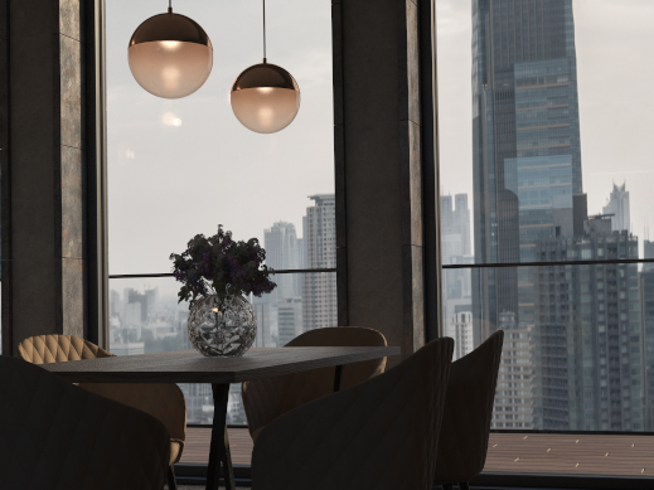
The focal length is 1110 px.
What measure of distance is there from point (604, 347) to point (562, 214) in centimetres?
66

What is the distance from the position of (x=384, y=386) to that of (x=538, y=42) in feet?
10.6

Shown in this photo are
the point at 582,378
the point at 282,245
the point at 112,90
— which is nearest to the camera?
the point at 582,378

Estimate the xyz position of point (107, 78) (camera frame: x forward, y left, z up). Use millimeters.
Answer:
(6218, 1216, 922)

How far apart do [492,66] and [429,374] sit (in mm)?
3097

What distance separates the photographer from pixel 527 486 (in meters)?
5.31

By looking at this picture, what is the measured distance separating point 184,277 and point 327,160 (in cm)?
241

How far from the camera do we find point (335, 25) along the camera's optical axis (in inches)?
215

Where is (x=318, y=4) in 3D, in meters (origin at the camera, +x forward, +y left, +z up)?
(5.83, 0.05, 1.25)

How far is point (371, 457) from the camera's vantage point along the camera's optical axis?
2.66 metres

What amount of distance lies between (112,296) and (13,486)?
3.83 m

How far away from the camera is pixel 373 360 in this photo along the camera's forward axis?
4.40 meters

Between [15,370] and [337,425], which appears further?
[337,425]

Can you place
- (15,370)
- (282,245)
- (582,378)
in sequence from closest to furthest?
1. (15,370)
2. (582,378)
3. (282,245)

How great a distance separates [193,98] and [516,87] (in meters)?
1.75

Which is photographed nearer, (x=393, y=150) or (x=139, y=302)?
(x=393, y=150)

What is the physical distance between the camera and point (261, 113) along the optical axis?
12.2ft

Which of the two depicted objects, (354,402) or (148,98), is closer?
(354,402)

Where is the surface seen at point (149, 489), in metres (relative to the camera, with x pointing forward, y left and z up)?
(2.56, 0.41, -0.56)

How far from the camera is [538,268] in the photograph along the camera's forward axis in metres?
5.39

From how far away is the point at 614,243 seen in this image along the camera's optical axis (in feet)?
17.3

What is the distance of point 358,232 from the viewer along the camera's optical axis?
5.42 m

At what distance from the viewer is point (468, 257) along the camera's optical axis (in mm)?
5502
